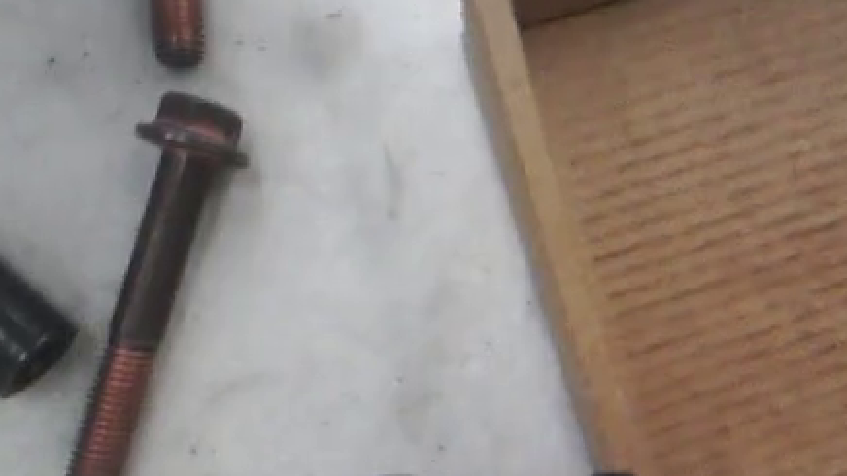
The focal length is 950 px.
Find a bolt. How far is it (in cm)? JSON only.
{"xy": [195, 133], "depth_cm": 17.1}
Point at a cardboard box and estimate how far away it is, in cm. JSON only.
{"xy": [809, 98], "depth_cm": 20.4}
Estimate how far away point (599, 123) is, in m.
0.197
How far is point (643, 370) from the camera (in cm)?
19.4
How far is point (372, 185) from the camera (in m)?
0.191
